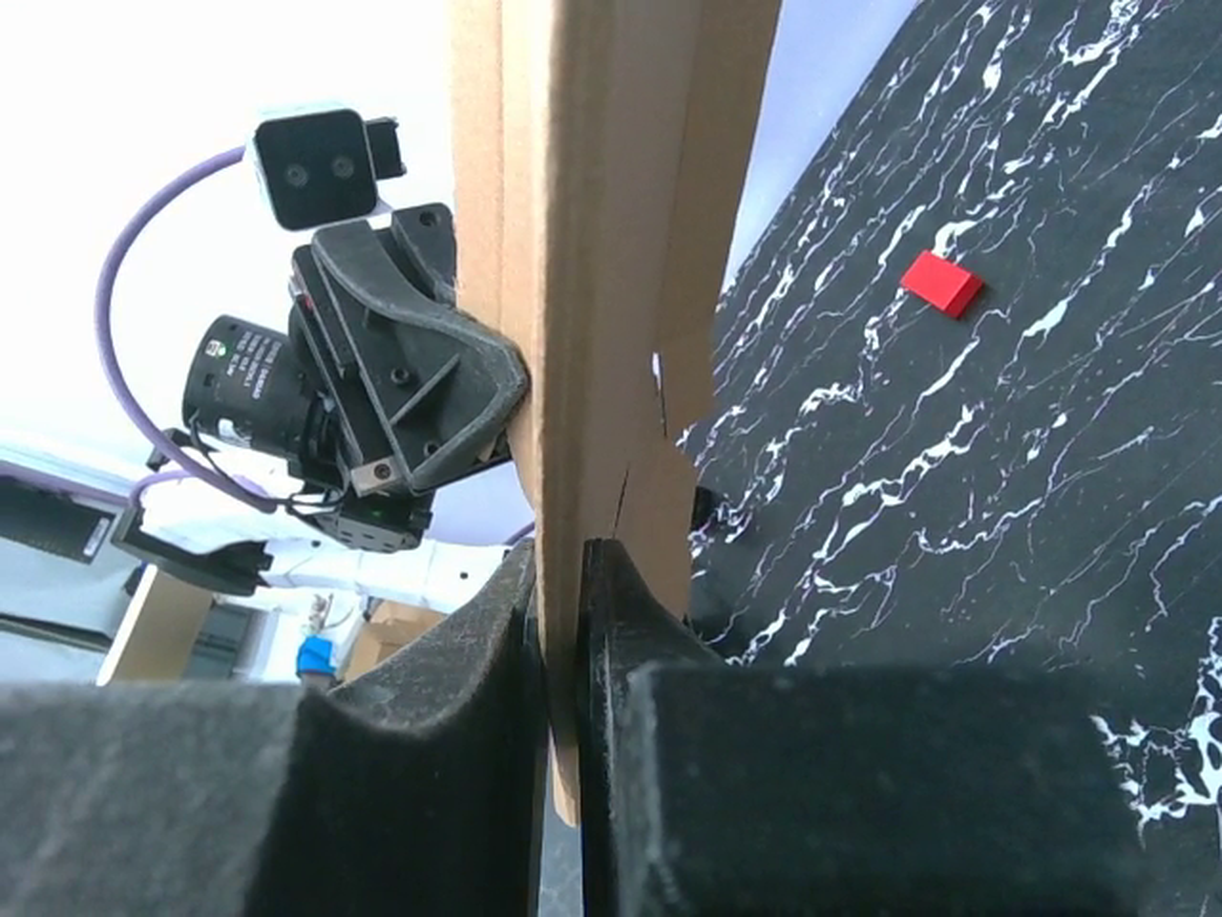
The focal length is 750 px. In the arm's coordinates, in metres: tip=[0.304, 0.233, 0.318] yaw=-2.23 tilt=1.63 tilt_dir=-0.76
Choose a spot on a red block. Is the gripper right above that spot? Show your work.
Red block: at (940, 281)
Spot straight below the gripper: right of the picture
Error right in the picture ≈ 0.014 m (measured parallel to the ground, though from here the point appears left of the landing spot)
Error up in the picture ≈ 0.350 m
Picture right, in the arm's axes = (cos(yaw), sin(yaw)) = (cos(-2.23), sin(-2.23)) = (-0.612, -0.790)
Picture up, in the arm's axes = (-sin(yaw), cos(yaw)) = (0.790, -0.612)
Move = error right * picture right + error up * picture up = 0.014 * (-0.612, -0.790) + 0.350 * (0.790, -0.612) = (0.268, -0.225) m
New position = tip + move = (0.304, 0.233) + (0.268, -0.225) = (0.572, 0.008) m
Distance to move = sqrt(0.268^2 + (-0.225)^2) = 0.350 m
Lined up (within 0.02 m)? 0.350 >= 0.02, so no
